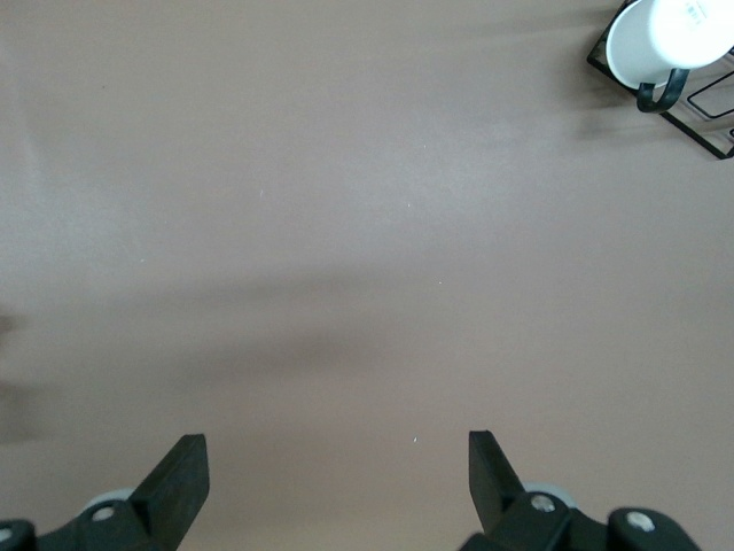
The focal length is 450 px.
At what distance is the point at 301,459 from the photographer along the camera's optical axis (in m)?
0.634

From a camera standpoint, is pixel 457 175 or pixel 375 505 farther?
pixel 375 505

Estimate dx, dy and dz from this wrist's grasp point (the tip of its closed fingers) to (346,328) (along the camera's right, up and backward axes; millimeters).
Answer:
(-20, -11, -444)

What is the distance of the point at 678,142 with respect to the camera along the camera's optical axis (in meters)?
0.568

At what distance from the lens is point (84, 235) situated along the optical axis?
0.596 m

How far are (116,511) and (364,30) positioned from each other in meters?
0.584

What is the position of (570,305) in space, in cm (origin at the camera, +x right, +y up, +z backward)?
(27.2, -3.9, -59.9)

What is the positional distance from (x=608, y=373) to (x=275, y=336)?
462 mm

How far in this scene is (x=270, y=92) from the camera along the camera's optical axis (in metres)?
0.568

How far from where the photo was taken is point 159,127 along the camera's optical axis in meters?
0.576

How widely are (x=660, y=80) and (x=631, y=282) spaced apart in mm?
255

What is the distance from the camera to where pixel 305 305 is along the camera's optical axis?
23.78 inches

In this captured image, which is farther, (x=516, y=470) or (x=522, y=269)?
(x=516, y=470)

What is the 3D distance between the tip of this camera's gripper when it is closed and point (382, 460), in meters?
0.511

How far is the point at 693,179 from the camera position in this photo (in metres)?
0.573

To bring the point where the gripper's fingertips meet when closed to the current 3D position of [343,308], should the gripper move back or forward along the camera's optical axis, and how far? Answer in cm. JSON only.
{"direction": "forward", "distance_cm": 44.0}

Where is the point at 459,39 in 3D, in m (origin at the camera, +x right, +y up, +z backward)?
(0.113, 0.299, -0.555)

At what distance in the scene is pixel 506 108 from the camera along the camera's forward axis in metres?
0.566

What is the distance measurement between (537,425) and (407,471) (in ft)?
0.639

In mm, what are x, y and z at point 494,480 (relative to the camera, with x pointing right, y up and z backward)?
(33, -54, -117)

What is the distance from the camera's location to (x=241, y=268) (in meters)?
0.599

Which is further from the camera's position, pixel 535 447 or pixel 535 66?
pixel 535 447

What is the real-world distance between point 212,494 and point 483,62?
27.62 inches

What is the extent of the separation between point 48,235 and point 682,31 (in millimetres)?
771

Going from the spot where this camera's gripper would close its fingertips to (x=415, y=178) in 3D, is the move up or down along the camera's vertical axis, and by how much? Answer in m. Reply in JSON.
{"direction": "up", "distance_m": 0.189}
